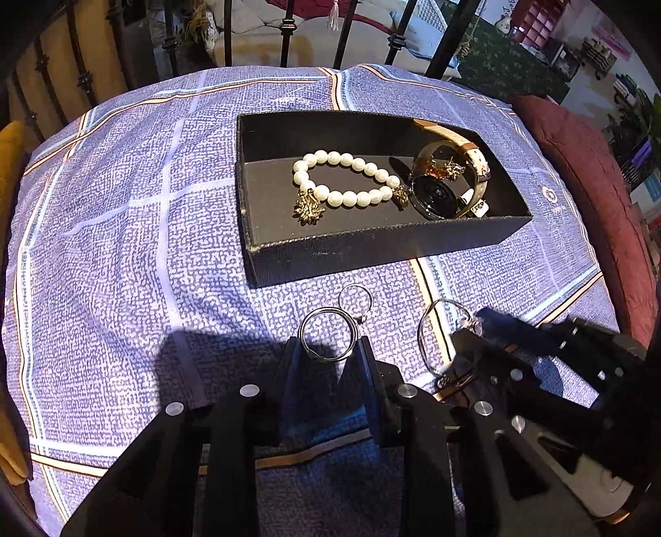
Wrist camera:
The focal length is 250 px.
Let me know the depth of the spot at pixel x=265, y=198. 0.150 m
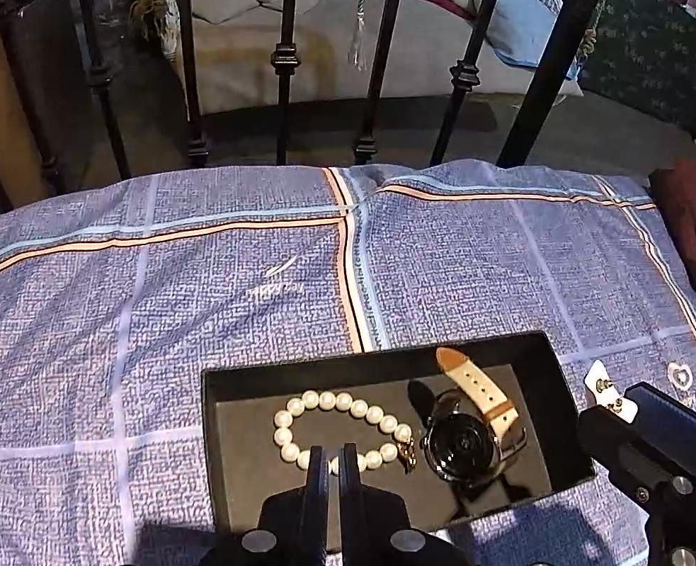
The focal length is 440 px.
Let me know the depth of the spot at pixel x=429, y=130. 1.339 m
